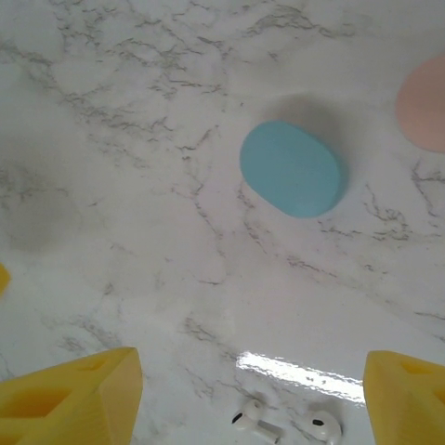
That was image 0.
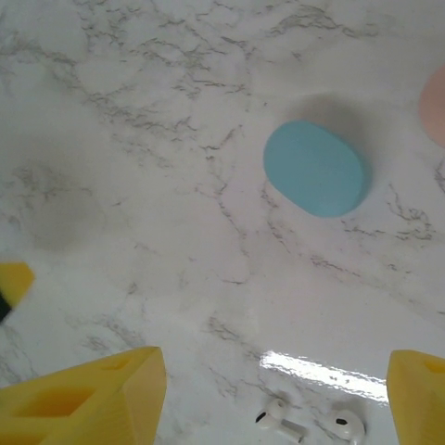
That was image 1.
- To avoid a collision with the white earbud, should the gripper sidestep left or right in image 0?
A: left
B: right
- A
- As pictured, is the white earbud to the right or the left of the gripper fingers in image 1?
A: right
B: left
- A
